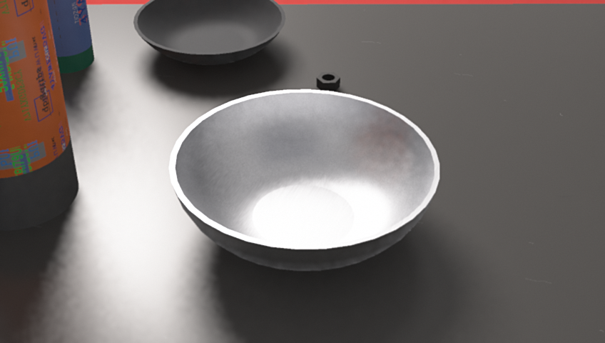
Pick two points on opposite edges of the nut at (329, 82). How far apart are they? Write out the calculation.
Physical size ≈ 1.8 cm
Edge pixels: (316, 82), (339, 82)
Size in pixels = 339 - 316 = 23 px
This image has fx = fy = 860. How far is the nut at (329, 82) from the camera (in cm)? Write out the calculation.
Depth = focal length * physical size / size in pixels = 860 * 1.8 / 23 = 67.3 cm
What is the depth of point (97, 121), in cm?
62.9
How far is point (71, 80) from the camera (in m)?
0.676
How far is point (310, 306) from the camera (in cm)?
48.2
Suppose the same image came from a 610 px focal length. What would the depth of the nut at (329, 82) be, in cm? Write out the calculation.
Depth = focal length * physical size / size in pixels = 610 * 1.8 / 23 = 47.7 cm
